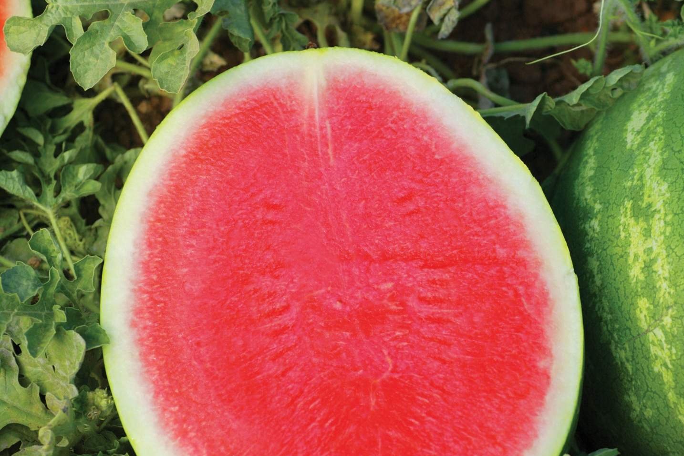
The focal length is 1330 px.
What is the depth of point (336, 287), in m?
0.661
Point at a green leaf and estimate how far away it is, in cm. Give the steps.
Location: (572, 102)
Edge pixels: (492, 122), (642, 74)
Size in the image = √((642 - 492)² + (122 - 74)²) = 157 px
Real size ≈ 8.8 cm
Depth = focal length · real size / size in the image = 1330 · 8.8 / 157 = 74.5 cm
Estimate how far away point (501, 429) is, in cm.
64.9
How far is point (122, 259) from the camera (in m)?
0.676
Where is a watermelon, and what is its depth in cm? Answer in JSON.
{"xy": [337, 321], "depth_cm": 65.7}
